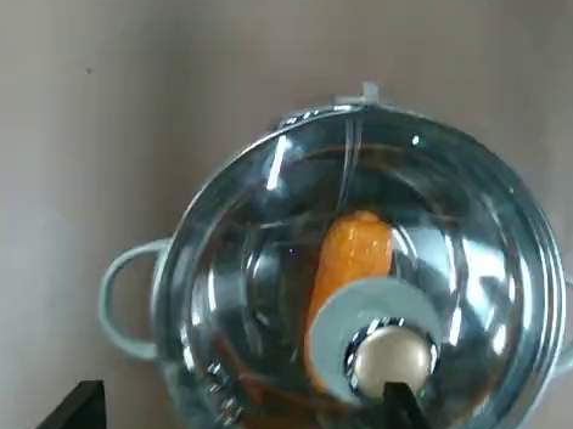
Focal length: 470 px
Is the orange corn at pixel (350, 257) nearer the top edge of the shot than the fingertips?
Yes.

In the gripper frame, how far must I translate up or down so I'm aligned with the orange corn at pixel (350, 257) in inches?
Up 0.6 inches.

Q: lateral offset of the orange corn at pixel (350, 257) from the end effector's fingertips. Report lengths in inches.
Right 2.3 inches.

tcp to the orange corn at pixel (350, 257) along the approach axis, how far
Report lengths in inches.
Around 6.7 inches.

